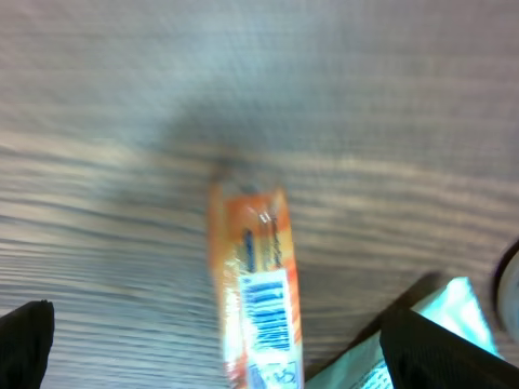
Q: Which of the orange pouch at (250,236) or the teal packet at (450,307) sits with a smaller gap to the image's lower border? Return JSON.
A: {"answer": "the teal packet"}
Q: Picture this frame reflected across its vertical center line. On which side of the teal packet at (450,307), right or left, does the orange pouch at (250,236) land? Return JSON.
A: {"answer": "right"}
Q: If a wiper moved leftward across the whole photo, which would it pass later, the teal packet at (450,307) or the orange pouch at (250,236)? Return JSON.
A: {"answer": "the orange pouch"}
